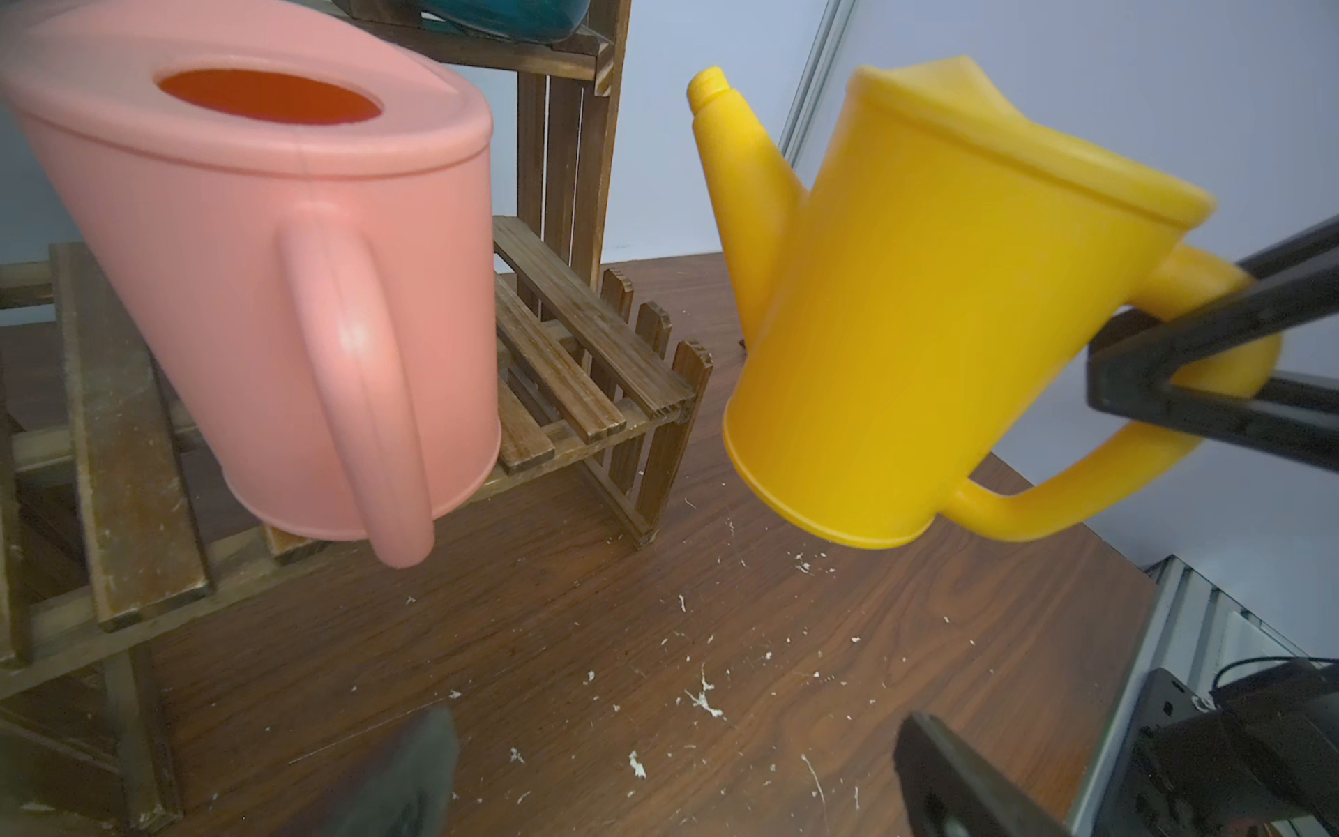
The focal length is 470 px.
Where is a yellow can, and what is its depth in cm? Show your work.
Pixel: (904, 326)
Edge pixels: (961, 57), (987, 536)
Size in pixels = √((987 − 961)² + (536 − 57)²) = 480 px
Physical size ≈ 14.1 cm
Depth = focal length × physical size ÷ size in pixels = 470 × 14.1 ÷ 480 = 13.8 cm
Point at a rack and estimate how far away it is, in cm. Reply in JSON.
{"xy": [579, 326], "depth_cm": 27.9}
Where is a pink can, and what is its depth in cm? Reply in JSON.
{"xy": [274, 253], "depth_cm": 9.7}
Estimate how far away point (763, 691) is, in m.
0.336
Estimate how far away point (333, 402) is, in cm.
9.8
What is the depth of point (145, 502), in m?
0.157
